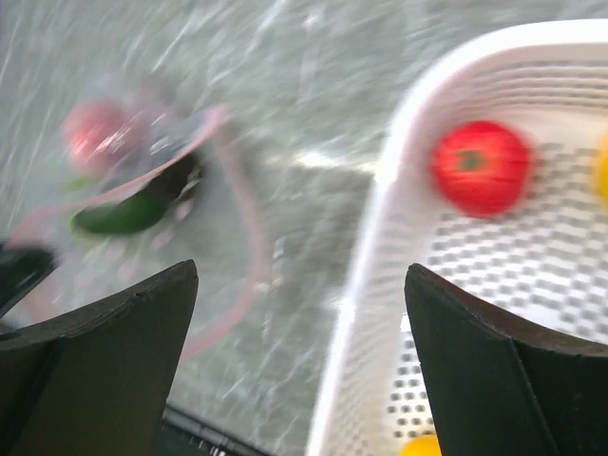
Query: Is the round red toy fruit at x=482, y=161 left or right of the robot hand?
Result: right
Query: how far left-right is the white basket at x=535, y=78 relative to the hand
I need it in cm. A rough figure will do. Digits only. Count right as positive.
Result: +14
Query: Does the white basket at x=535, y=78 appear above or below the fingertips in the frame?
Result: above
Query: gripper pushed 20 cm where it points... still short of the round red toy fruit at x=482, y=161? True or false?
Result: false
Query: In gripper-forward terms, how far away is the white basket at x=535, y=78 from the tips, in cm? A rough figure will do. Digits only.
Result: 13
